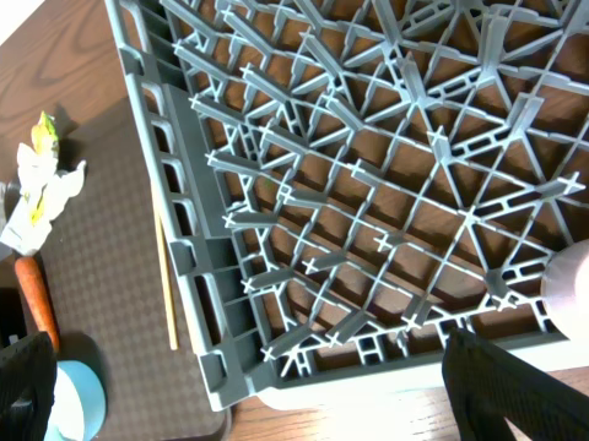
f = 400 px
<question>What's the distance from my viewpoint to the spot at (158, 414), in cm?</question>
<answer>44.6 centimetres</answer>
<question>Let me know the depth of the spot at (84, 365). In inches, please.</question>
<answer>18.9 inches</answer>
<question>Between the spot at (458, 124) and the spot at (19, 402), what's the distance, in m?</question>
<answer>0.323 metres</answer>
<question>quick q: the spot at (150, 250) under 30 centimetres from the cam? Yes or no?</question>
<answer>No</answer>
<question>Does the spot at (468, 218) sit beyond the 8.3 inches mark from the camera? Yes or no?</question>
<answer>Yes</answer>
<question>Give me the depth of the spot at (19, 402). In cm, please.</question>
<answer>8.2 centimetres</answer>
